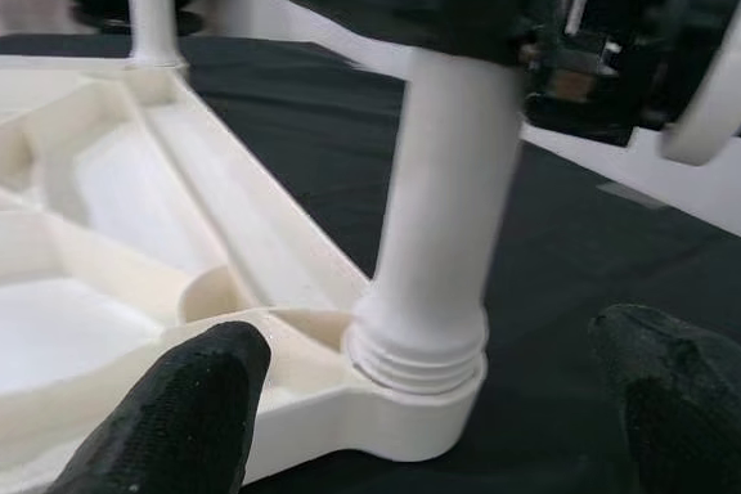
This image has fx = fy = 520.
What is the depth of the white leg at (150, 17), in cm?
53.2
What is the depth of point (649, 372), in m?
0.08
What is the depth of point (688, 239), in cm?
46.2
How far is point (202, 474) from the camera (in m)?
0.07
